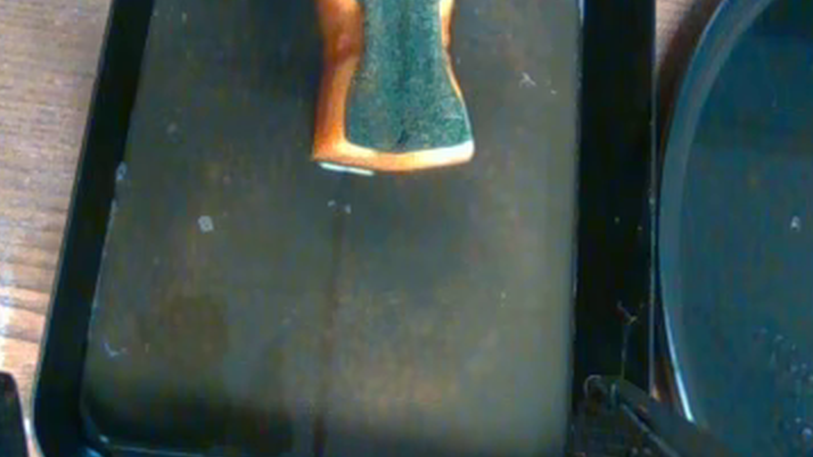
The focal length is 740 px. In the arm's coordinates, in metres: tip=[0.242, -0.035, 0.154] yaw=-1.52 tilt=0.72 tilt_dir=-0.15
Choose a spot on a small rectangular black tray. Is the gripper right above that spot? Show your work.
Small rectangular black tray: at (263, 405)
Where the gripper would land: (217, 369)
Gap right in the image ≈ 0.015 m
Gap up in the image ≈ -0.012 m
Image right, in the arm's axes = (cos(yaw), sin(yaw)) = (cos(-1.52), sin(-1.52)) = (0.051, -0.999)
Image up, in the arm's axes = (-sin(yaw), cos(yaw)) = (0.999, 0.051)
Move = gap right × image right + gap up × image up = 0.015 × (0.051, -0.999) + (-0.012) × (0.999, 0.051) = (-0.011, -0.016) m
Goal = tip + move = (0.242, -0.035) + (-0.011, -0.016) = (0.231, -0.051) m
Distance to move = √((-0.011)² + (-0.016)²) = 0.019 m
Lined up (within 0.02 m)? 0.019 < 0.02, so yes
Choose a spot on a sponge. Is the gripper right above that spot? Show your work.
Sponge: at (395, 128)
Where the gripper would land: (217, 369)
Gap right in the image ≈ 0.055 m
Gap up in the image ≈ 0.079 m
Image right, in the arm's axes = (cos(yaw), sin(yaw)) = (cos(-1.52), sin(-1.52)) = (0.051, -0.999)
Image up, in the arm's axes = (-sin(yaw), cos(yaw)) = (0.999, 0.051)
Move = gap right × image right + gap up × image up = 0.055 × (0.051, -0.999) + 0.079 × (0.999, 0.051) = (0.082, -0.051) m
Goal = tip + move = (0.242, -0.035) + (0.082, -0.051) = (0.324, -0.086) m
Distance to move = √(0.082² + (-0.051)²) = 0.097 m
Lined up (within 0.02 m)? 0.097 ≥ 0.02, so no
